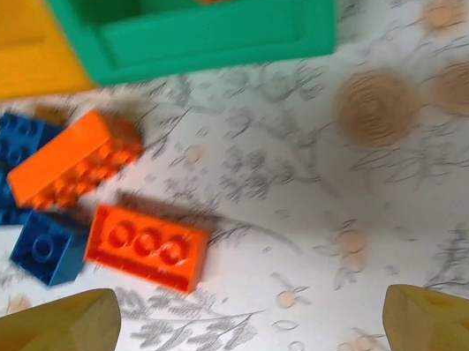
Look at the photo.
Question: To swap the red-orange brick at (146, 247) and the blue brick at (46, 247), which way should someone at the camera slide the blue brick at (46, 247), right or left?
Answer: right

Question: If a bug swapped left and right in a detector, which object would it wrongly call the left one, the red-orange brick at (146, 247) or the blue brick at (46, 247)?
Answer: the red-orange brick

